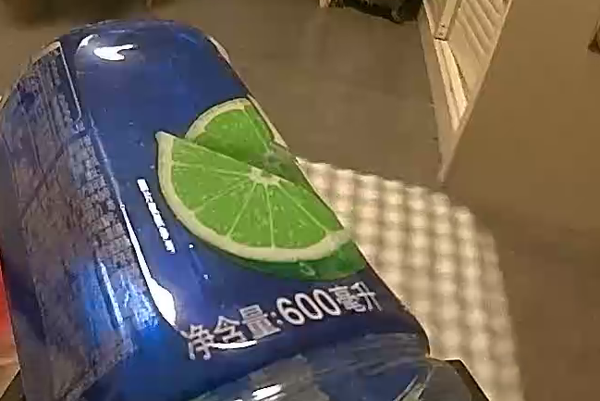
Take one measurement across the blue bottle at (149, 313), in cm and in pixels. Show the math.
Real size ≈ 6.6 cm
Endpoints: (22, 374), (339, 223)
Size in the image = sqrt((339 - 22)^2 + (374 - 223)^2) = 351 px
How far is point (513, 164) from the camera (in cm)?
124.7
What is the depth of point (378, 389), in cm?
8.2
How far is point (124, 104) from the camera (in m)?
0.11
